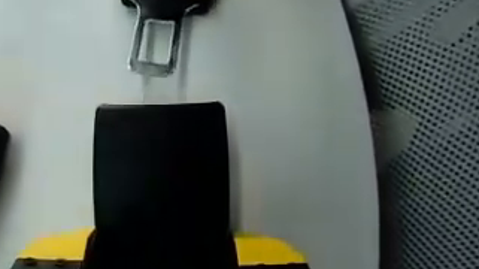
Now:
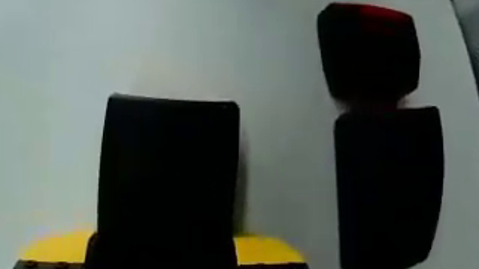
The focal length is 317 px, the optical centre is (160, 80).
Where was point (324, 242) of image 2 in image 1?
hidden
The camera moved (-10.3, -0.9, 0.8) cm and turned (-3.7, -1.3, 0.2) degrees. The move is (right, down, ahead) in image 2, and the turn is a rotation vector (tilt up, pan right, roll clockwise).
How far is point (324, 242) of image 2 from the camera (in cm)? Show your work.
Same point in image 1: hidden, so can't triangulate
Depth ≈ 12.0 cm
